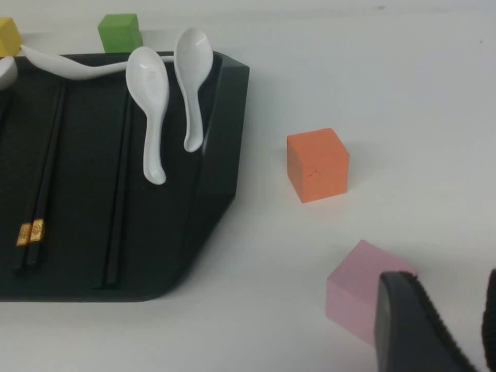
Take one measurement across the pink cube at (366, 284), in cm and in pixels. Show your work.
Actual size ≈ 4.8 cm
Edge pixels: (340, 325), (388, 252)
Apparent size = √((388 − 340)² + (325 − 252)²) = 87 px
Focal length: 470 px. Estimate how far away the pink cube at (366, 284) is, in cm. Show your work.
Distance = focal length × actual size / apparent size = 470 × 4.8 / 87 = 25.9 cm
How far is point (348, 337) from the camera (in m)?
0.257
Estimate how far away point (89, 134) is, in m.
0.393
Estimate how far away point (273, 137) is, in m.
0.407
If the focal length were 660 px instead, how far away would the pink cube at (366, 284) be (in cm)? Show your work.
Distance = focal length × actual size / apparent size = 660 × 4.8 / 87 = 36.4 cm
